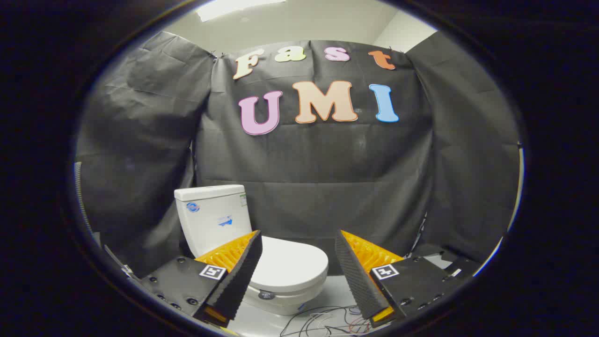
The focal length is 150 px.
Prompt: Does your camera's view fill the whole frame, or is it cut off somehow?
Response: It's a rounded fisheye view with black edges.

Prompt: By what amount is the spot at column 406, row 200 deeper than the spot at column 207, row 271?
Response: 68.8 cm

Prompt: Depth of the spot at column 224, row 227 from the viewer?
Response: 54.9 cm

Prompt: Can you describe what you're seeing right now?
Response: I see a white toilet between my two gripper fingers, in front of black cloth with colorful letters reading "Fast UMI", and some thin wires on the floor.

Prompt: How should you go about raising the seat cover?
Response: Lift its front edge gently, swinging it up toward the tank.

Prompt: What's the camera's distance to the spot at column 241, row 104?
Response: 81.0 cm

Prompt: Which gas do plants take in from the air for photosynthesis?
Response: Carbon dioxide

Prompt: Identify whichever of the spot at column 279, row 157 and the white tank at pixel column 213, row 215 lies farther from the camera.
Response: The spot at column 279, row 157

